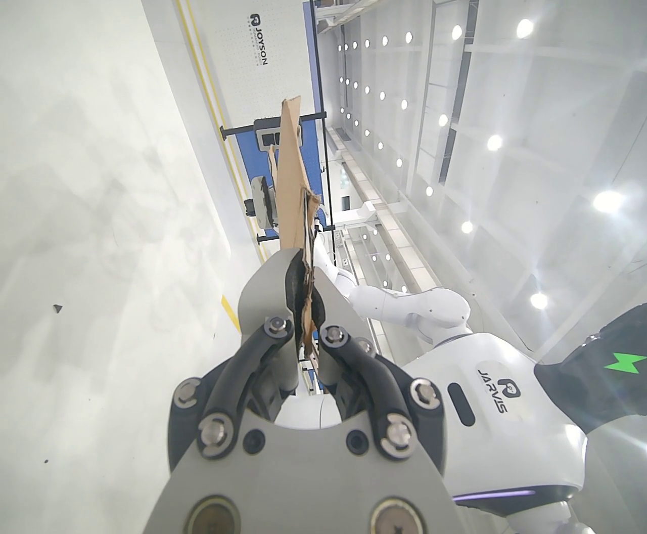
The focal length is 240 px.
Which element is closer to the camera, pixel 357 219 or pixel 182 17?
pixel 182 17

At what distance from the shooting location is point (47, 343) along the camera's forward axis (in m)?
0.181

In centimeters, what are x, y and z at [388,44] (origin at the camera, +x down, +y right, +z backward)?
(-542.5, 189.8, -546.3)

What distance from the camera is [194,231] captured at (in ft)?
1.607

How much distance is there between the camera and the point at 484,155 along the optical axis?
404.5cm

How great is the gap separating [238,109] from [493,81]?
399.1 centimetres

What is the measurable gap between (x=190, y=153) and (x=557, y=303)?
500.2 cm

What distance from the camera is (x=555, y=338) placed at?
3489 mm

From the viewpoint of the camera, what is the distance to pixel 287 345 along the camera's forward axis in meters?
0.088

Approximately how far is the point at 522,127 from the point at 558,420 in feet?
15.393

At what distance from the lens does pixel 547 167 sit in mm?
3156

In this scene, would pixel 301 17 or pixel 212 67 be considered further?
pixel 212 67

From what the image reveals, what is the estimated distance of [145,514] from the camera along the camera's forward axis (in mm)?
240

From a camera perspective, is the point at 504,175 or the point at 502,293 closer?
the point at 504,175

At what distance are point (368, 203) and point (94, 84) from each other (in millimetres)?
7199

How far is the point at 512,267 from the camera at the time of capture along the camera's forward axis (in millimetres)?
3987

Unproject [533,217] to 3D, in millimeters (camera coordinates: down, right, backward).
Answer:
(-825, 3431, -3513)

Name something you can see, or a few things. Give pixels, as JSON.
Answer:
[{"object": "cardboard", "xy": [290, 183]}]
